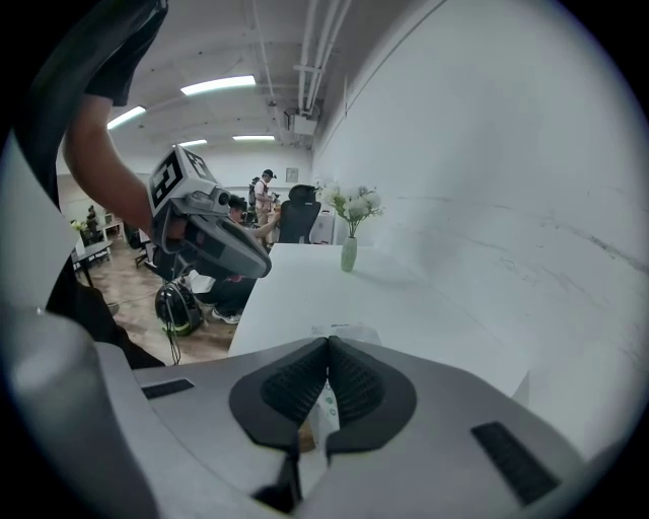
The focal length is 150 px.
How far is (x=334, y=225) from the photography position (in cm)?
212.2

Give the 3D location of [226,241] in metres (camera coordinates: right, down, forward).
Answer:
(-0.108, -0.021, 0.151)

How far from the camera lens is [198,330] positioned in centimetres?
112.8

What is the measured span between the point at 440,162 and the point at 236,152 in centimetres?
649.5

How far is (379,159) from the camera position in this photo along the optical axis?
913mm

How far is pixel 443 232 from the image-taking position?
482mm

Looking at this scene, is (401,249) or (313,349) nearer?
(313,349)

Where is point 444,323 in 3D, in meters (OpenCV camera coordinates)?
(0.321, 0.170, 0.336)

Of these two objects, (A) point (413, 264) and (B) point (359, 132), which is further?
(B) point (359, 132)

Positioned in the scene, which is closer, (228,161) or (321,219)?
(321,219)

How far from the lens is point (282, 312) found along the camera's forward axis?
0.355m

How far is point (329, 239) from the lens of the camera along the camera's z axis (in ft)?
7.114

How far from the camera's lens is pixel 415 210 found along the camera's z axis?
62.9cm

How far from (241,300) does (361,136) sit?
6.117 ft

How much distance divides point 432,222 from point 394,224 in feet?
0.857

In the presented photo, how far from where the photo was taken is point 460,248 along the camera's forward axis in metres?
0.412

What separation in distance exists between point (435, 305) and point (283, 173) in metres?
6.068
